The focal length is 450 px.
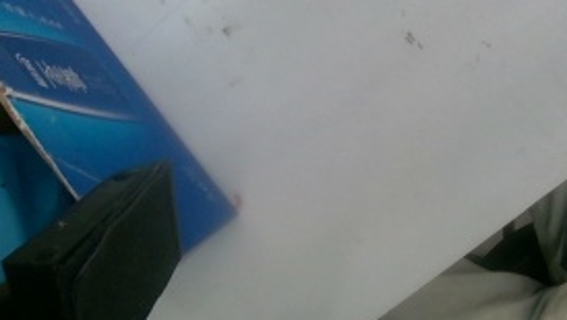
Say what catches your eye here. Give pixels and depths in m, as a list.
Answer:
- box (83, 98): 0.273 m

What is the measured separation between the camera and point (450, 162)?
34.2cm

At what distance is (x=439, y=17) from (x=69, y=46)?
0.866 ft

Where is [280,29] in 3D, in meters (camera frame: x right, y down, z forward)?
(-0.002, -0.103, 0.353)

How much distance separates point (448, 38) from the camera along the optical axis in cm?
33.5

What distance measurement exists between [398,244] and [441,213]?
0.04m

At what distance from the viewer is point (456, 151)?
1.118 feet

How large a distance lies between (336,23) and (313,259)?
188mm

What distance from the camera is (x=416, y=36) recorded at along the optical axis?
1.110ft

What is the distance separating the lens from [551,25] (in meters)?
0.32

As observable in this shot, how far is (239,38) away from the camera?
358mm

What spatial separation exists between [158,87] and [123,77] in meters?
0.03

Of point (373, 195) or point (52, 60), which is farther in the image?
point (373, 195)

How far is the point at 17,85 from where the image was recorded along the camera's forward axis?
223 millimetres

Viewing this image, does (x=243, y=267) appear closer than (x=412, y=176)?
No

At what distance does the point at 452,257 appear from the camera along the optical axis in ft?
1.14

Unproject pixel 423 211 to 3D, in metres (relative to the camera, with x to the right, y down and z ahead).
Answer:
(0.111, 0.041, 0.348)
